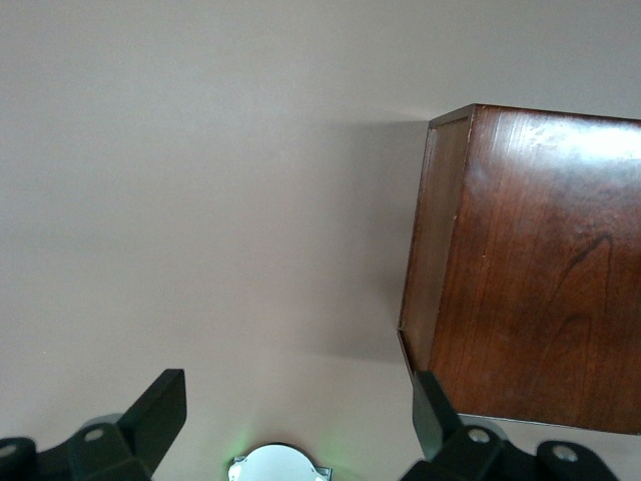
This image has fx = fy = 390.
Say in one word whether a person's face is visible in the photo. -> No
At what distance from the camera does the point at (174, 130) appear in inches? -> 23.8 in
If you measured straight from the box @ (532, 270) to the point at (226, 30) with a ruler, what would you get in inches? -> 20.7 in
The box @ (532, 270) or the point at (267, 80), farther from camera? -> the point at (267, 80)
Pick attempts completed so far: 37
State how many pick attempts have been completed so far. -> 37 pick attempts have been completed so far.
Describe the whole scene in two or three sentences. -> A glossy, reddish-brown wooden cabinet or box shape sits at the right against a plain pale wall, casting a soft shadow to its left. Black gripper fingers reach in from the bottom corners. Between them at the bottom edge is a rounded white object with a faint green glow around it.
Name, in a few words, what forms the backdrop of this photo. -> A plain, pale wall
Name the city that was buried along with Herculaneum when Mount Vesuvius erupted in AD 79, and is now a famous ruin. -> Pompeii
